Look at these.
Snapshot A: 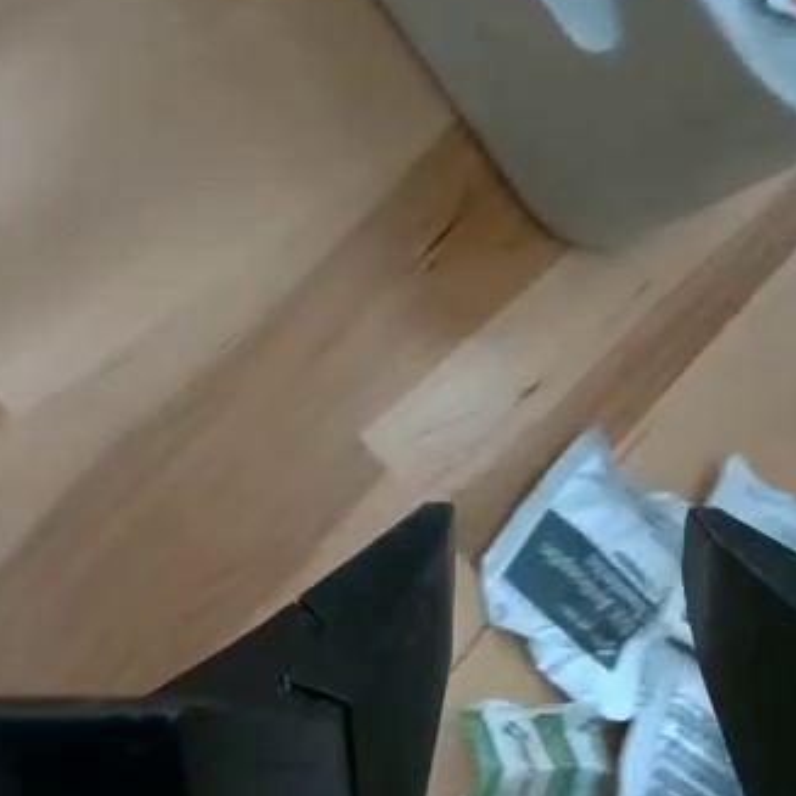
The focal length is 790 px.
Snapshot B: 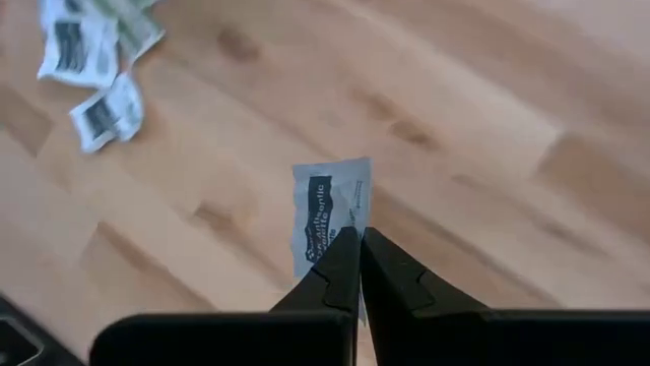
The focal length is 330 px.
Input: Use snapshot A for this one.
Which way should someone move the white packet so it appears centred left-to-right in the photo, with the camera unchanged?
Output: Left
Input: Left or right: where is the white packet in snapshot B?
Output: Left
